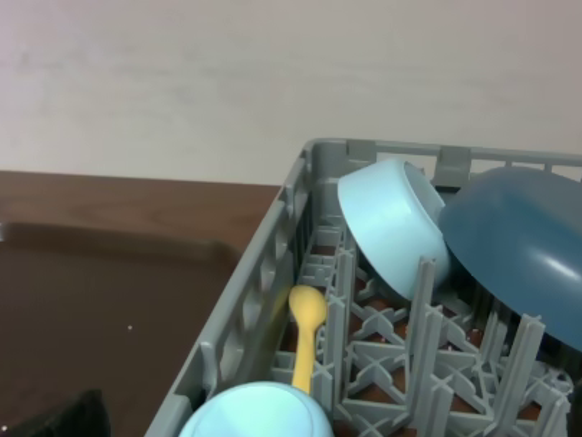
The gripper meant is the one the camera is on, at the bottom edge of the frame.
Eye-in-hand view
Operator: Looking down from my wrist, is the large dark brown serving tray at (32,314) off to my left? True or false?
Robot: True
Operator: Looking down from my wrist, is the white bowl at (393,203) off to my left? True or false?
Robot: False
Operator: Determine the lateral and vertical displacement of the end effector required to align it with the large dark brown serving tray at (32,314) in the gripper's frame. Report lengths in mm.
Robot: 243 mm left / 127 mm down
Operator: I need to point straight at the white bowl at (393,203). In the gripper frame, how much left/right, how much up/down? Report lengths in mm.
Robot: 43 mm right / 31 mm down
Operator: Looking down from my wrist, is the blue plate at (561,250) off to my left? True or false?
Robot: False
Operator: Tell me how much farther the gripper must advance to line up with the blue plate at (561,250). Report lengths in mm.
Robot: 177 mm
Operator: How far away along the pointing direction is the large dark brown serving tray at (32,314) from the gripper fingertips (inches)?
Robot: 10 in
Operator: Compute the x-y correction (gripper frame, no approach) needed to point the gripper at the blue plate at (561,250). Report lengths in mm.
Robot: 134 mm right / 38 mm down
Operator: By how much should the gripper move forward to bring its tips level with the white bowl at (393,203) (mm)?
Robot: 244 mm
